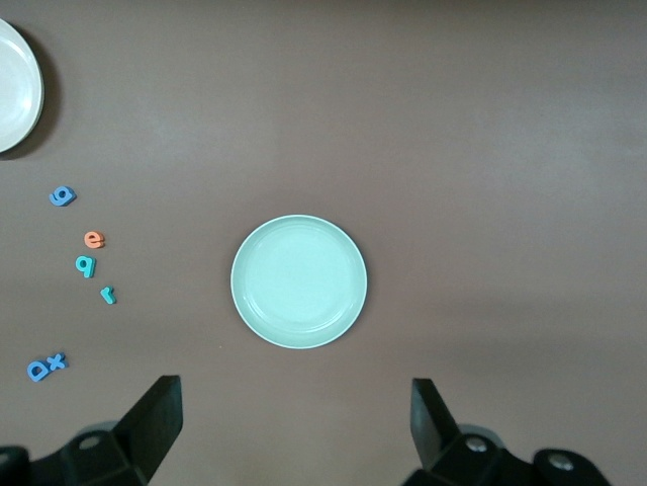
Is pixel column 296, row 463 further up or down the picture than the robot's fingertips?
Down.
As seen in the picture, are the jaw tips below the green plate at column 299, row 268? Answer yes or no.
Yes.
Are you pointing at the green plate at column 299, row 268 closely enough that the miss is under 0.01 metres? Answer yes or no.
No.
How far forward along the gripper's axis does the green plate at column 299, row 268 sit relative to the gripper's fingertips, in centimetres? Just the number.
42.5
